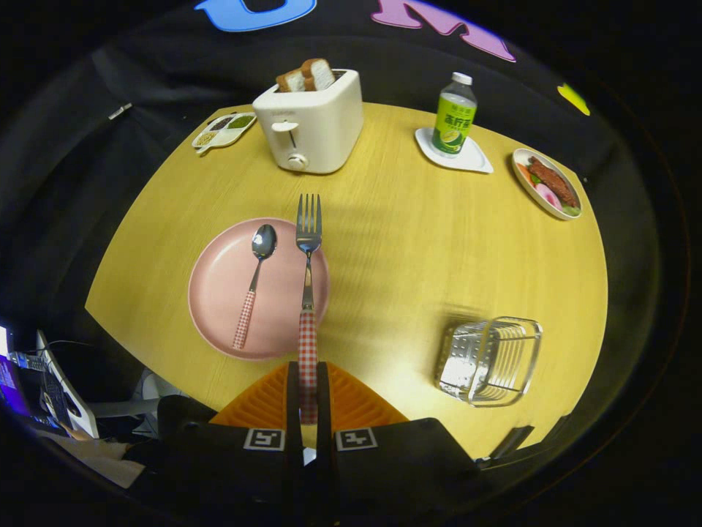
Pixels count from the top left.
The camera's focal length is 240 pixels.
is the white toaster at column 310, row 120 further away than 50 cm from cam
no
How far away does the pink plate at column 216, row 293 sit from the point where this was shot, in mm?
The depth is 307 mm.
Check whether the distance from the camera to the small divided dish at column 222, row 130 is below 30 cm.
no
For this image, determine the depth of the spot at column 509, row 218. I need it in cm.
34.2 cm or so.
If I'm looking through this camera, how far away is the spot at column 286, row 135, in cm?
Close to 29.8 cm.
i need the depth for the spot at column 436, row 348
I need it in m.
About 0.276 m.
